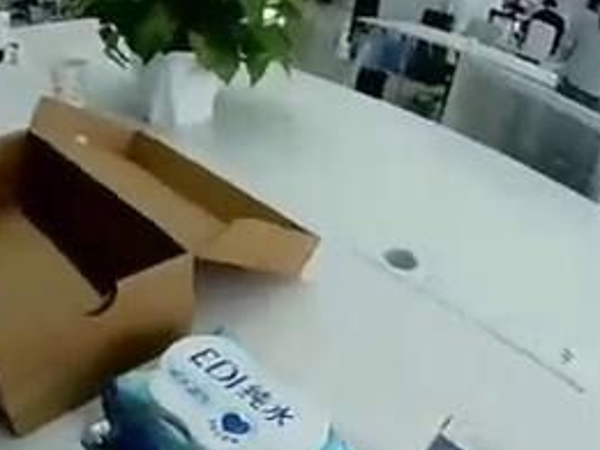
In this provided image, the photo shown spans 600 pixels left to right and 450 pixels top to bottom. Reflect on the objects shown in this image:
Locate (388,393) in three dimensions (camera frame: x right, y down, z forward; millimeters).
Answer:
(72, 131, 364)

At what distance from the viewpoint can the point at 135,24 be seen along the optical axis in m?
0.650

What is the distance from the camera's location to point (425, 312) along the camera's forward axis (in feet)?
1.520

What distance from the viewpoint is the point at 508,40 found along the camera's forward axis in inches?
187.62

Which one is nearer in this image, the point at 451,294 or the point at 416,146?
the point at 451,294

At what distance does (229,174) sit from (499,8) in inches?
242.36

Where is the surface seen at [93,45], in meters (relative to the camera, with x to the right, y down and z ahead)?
(-0.589, -0.539, 1.266)

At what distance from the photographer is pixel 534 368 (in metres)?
0.418

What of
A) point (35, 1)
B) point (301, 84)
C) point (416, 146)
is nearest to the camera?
point (416, 146)

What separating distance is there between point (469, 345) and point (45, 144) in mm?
459

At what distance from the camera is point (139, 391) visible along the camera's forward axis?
0.820 ft

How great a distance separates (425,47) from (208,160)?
4235mm

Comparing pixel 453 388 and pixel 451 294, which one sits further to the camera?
pixel 451 294

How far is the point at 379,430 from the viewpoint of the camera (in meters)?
0.330

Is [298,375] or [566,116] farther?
[566,116]

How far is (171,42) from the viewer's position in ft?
2.096

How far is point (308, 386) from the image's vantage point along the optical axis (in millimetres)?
355

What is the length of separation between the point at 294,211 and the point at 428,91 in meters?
4.264

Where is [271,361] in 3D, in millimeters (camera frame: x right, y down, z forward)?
(-22, 106, 370)

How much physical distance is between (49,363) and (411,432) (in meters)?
0.257

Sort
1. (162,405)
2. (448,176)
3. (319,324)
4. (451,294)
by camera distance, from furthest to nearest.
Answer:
(448,176) > (451,294) > (319,324) > (162,405)

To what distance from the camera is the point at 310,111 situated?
0.956 meters

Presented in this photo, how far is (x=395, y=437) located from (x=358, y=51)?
455.9 centimetres
